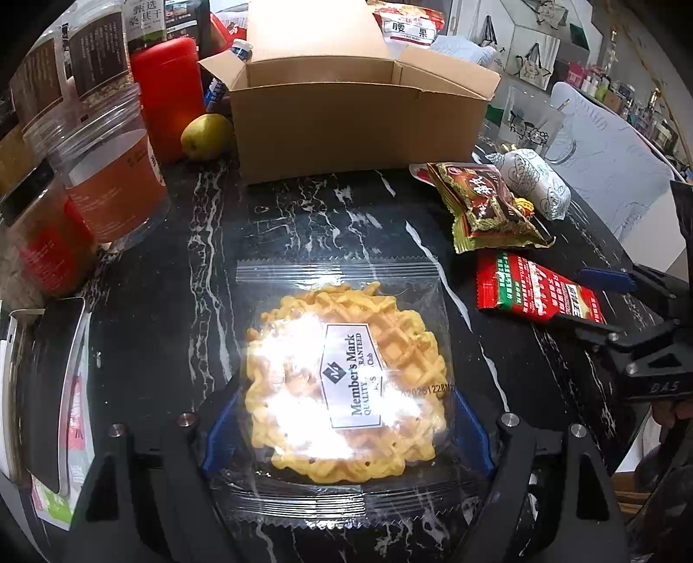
additional distance the surface at 414,163 beyond the surface at 118,285:
87 millimetres.
the surface at 331,375 depth estimate:
90 millimetres.
the surface at 424,235 observed depth:
181 millimetres.
straight-line distance the surface at 118,285 to the surface at 414,163:
276 millimetres.
depth of the surface at 318,226:
179 millimetres.
camera range to the surface at 344,474:
73 millimetres.
the surface at 293,149 camera distance:
188 millimetres.
